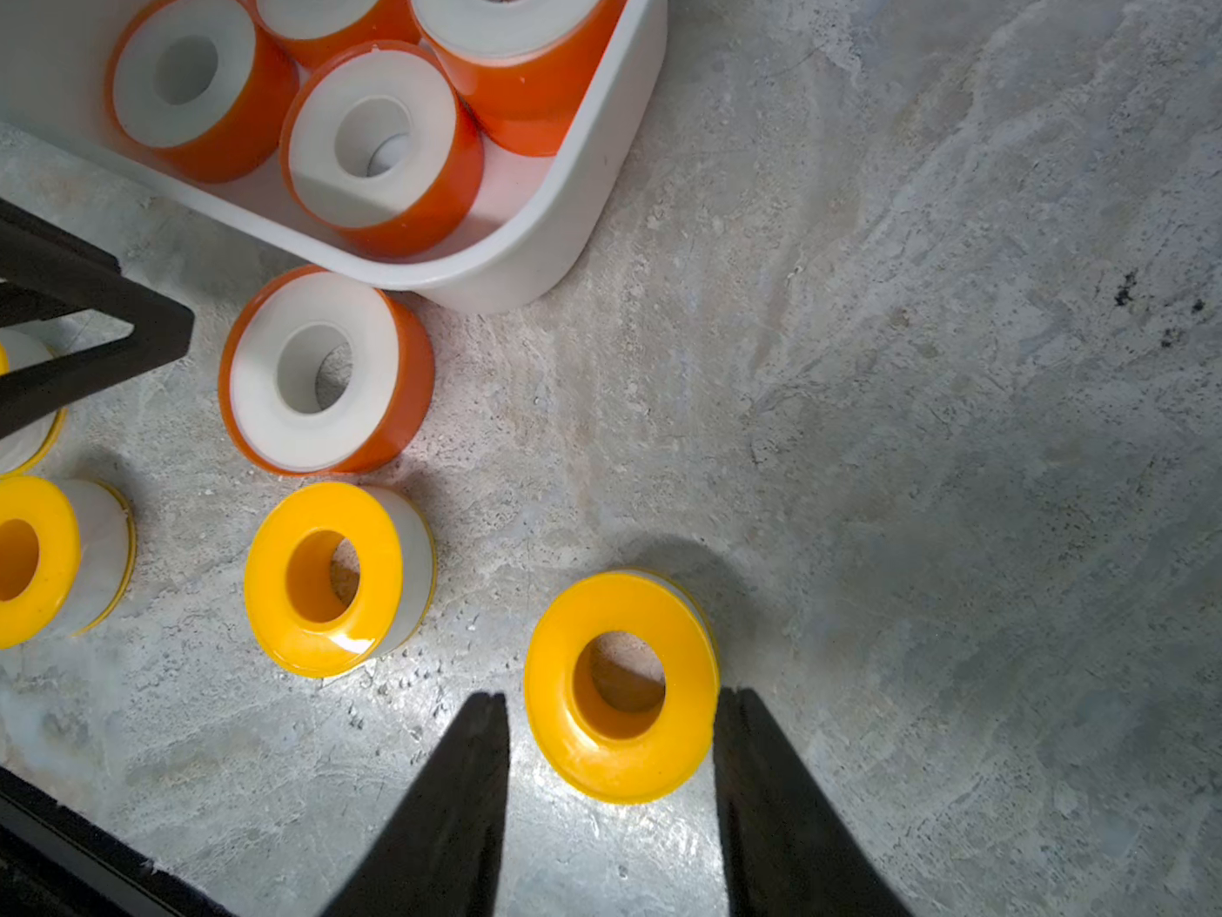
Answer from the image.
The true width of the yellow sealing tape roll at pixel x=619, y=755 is 5.7 cm.
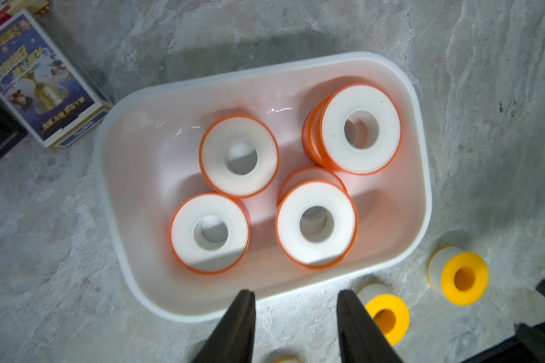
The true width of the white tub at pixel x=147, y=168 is 16.5 cm.
